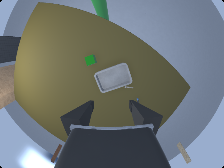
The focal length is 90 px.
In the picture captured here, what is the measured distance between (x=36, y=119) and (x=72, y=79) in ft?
2.115

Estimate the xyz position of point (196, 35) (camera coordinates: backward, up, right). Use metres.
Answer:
(-0.956, 1.022, 1.755)

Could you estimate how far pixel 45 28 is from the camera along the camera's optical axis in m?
0.350

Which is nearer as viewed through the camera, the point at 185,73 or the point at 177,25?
the point at 177,25

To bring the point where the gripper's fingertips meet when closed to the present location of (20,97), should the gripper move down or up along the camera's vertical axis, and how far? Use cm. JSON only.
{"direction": "down", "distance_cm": 10.7}

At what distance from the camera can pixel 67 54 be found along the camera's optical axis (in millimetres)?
400

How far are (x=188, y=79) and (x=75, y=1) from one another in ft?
8.337

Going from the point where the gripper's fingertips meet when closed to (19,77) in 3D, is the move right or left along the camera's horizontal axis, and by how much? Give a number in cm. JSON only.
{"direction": "left", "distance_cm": 82.2}

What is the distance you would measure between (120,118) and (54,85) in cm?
45.8

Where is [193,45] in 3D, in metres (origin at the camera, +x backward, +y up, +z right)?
(-1.032, 0.771, 1.600)

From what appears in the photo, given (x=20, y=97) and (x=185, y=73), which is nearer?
(x=20, y=97)

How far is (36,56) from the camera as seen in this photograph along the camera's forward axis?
1.312 feet

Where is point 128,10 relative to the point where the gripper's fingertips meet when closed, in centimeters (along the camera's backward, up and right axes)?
(-82.4, 115.6, 25.6)

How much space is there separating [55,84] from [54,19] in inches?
16.15

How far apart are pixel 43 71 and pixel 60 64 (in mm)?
159

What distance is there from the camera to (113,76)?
425 mm

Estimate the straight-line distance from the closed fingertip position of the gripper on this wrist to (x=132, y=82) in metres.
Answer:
0.314

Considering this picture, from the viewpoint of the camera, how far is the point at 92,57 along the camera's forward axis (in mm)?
365

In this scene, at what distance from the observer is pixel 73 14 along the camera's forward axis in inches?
13.20

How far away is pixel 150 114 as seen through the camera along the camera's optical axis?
0.082 metres

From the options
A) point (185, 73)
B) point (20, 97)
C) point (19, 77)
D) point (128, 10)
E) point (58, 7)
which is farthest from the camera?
point (185, 73)

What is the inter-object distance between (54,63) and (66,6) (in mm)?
369

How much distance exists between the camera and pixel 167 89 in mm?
441

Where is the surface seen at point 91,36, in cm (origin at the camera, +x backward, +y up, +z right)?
(-37.5, 23.5, -10.1)

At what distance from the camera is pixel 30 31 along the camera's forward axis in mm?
345

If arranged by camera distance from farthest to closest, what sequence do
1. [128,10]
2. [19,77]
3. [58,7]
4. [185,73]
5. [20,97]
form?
[185,73]
[128,10]
[20,97]
[19,77]
[58,7]
